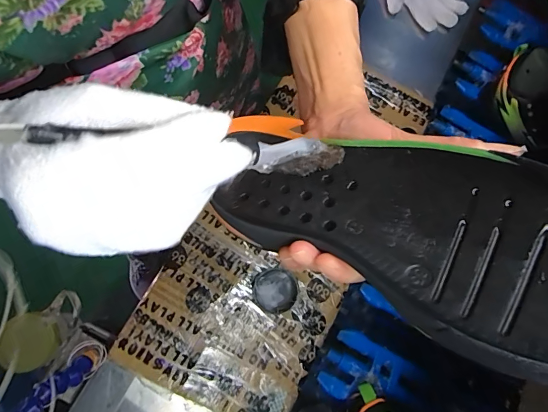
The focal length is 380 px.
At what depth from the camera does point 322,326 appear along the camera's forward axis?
1.749 ft

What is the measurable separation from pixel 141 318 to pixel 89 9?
1.336ft

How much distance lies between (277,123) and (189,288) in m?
0.339

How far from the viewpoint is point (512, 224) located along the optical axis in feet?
0.612

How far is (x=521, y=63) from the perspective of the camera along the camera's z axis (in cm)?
59.8

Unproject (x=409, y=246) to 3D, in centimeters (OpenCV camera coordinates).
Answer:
(7.1, 2.1, 20.1)

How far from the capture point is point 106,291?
113.1 centimetres

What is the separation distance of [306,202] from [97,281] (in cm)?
105.8

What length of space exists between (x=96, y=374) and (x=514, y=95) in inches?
28.94

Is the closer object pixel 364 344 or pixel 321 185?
pixel 321 185

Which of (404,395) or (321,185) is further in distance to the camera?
(404,395)

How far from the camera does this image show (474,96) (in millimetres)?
691

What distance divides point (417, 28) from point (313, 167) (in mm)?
559

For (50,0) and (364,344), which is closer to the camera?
(50,0)

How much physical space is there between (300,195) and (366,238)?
0.054m

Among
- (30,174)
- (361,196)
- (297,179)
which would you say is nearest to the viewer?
(30,174)

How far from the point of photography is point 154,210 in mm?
193

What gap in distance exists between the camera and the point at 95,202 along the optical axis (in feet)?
0.582

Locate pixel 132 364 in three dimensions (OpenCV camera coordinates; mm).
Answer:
(-181, 201, 496)

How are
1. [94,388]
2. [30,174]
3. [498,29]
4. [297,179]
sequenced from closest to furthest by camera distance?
[30,174]
[297,179]
[94,388]
[498,29]

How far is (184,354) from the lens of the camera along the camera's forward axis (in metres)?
0.507

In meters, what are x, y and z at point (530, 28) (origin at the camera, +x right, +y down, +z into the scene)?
(0.489, -0.340, 0.715)

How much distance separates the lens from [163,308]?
0.514m
